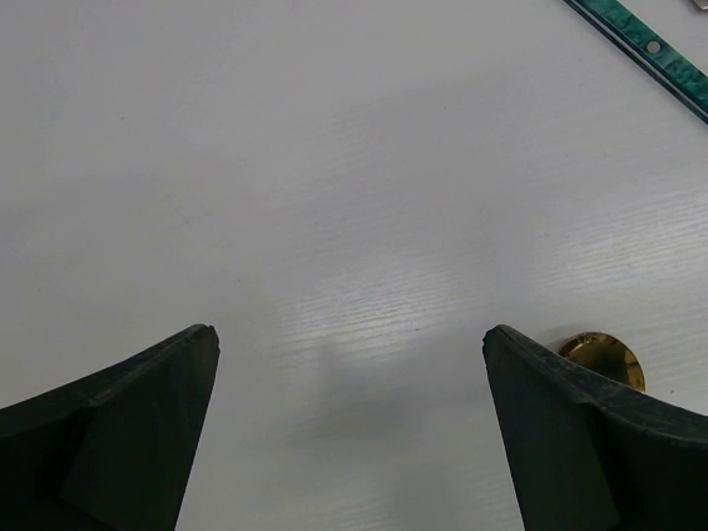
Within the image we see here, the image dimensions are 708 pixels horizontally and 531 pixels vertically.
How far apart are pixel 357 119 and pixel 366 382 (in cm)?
13.1

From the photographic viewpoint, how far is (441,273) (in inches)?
9.14

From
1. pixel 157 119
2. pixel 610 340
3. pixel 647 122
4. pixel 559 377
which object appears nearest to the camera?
pixel 559 377

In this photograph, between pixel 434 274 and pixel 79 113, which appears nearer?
pixel 434 274

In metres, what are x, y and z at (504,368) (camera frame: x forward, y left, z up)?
(0.132, -0.041, -0.028)

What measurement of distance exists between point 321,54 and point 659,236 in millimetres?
189

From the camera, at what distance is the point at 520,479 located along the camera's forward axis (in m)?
0.12

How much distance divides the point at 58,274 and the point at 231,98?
13.0 cm

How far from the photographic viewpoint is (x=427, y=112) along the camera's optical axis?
0.24 meters

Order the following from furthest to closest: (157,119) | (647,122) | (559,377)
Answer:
1. (157,119)
2. (647,122)
3. (559,377)

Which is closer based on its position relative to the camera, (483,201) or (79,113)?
(483,201)

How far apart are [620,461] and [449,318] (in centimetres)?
15.9

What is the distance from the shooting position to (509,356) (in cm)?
12.6

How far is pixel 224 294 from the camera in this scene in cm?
24.6

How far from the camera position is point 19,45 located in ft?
0.94

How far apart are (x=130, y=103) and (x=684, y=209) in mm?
285

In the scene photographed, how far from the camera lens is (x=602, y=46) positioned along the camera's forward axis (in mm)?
238

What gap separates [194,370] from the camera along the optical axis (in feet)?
0.43

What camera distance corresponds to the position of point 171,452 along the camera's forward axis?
11.7 cm

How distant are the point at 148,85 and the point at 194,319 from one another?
0.429 ft

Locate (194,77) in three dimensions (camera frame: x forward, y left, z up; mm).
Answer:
(267, 85, 101)

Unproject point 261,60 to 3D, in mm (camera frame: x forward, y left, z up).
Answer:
(263, 49, 108)

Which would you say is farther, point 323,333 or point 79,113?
point 79,113
